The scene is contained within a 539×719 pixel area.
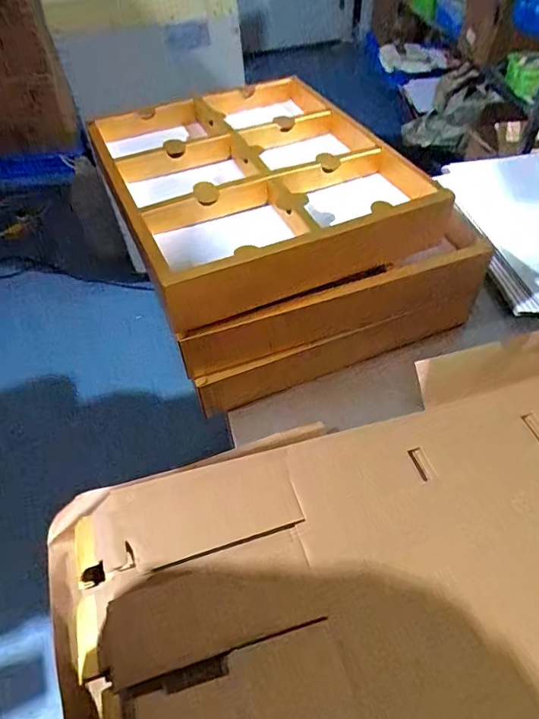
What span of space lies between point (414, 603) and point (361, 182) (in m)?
0.580

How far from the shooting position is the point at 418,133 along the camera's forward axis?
6.913 ft

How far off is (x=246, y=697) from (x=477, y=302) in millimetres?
619

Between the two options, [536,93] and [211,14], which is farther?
[536,93]

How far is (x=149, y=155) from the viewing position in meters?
0.736

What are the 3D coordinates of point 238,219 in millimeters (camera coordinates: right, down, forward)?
(-43, -194, 666)

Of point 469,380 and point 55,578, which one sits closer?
point 55,578

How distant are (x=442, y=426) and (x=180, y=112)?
64.2cm

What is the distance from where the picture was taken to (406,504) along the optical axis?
497 millimetres

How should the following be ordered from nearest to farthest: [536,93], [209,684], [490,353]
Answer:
[209,684] → [490,353] → [536,93]

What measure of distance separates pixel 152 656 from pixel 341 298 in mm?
444

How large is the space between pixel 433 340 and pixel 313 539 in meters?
0.414

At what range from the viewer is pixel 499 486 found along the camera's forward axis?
50.8cm

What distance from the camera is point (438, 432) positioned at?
54.6 centimetres

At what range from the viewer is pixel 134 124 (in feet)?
2.571

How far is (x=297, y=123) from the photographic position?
76.1 centimetres

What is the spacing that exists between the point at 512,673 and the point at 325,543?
0.180 metres

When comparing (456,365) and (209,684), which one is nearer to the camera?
(209,684)

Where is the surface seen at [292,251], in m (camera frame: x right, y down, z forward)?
(0.027, -0.124, 0.552)

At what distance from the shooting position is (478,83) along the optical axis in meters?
1.922

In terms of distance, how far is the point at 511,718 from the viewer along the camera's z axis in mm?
383

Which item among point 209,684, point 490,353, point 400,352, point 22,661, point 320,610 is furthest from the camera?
point 22,661

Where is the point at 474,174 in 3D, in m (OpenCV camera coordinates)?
(0.417, -0.377, 0.978)
